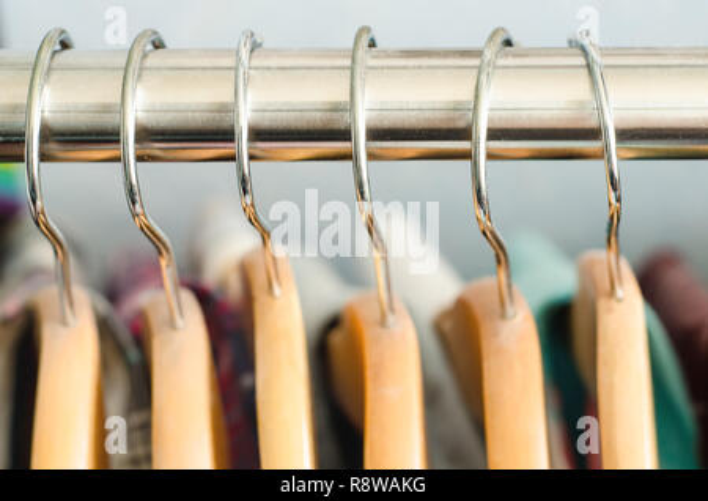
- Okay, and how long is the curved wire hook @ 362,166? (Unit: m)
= 0.072
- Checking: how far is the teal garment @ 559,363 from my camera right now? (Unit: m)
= 0.401
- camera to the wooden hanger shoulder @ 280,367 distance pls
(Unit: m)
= 0.331
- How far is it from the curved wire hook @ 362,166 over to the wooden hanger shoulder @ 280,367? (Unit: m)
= 0.059
